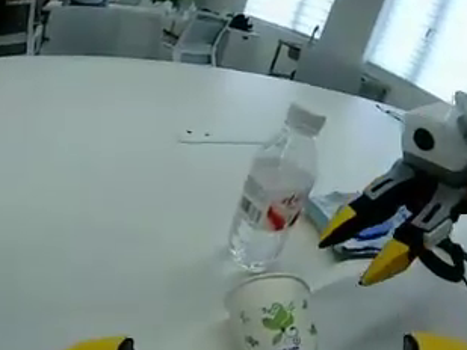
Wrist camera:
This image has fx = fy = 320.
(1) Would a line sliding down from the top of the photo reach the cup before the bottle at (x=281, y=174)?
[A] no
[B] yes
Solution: [A] no
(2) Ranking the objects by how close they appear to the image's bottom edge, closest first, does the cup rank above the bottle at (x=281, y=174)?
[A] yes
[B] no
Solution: [A] yes
